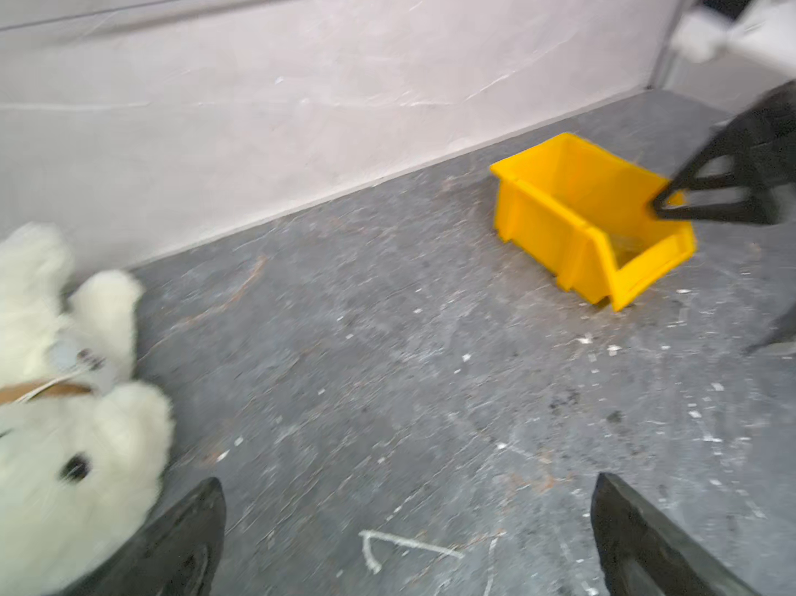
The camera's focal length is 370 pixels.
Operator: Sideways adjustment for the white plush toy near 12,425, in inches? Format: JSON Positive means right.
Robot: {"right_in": -9.2}
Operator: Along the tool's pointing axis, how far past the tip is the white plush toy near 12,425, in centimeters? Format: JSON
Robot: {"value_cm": 10.0}
